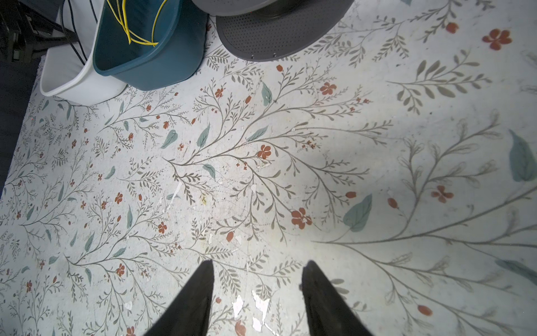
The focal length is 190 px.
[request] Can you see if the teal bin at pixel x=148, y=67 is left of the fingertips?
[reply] Yes.
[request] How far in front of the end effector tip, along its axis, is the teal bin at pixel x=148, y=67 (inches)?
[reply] 8.0in.
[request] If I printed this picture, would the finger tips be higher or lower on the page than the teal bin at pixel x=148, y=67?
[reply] Lower.
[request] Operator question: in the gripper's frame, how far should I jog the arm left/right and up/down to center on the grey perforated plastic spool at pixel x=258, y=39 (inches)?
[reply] 0.1in right / 4.4in up.
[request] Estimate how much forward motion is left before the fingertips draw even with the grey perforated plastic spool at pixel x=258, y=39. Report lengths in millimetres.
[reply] 224mm.
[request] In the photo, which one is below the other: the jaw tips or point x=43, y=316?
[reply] Point x=43, y=316.
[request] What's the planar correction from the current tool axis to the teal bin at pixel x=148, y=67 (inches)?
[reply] 5.3in left / 3.3in up.
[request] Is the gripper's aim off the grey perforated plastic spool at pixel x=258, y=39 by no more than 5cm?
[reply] No.
